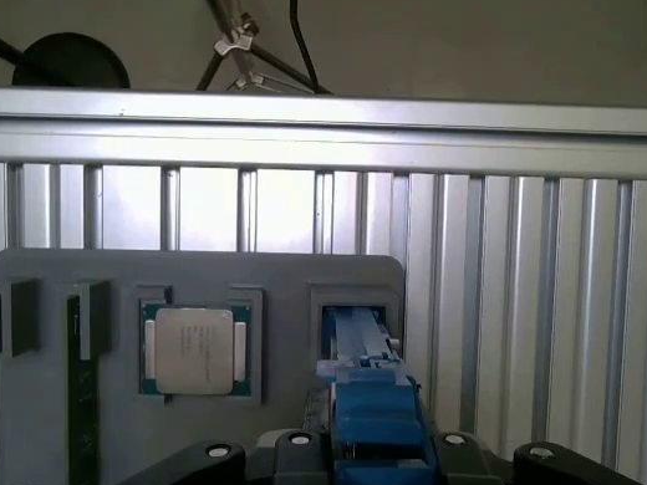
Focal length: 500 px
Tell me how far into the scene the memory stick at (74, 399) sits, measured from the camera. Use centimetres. 22.7 cm
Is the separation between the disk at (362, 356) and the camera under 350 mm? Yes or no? yes
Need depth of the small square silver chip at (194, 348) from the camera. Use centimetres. 23.4 cm
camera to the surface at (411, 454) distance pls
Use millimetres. 109 mm
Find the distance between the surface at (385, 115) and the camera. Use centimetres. 25.6 cm
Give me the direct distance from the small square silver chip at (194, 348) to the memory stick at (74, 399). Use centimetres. 6.0 cm
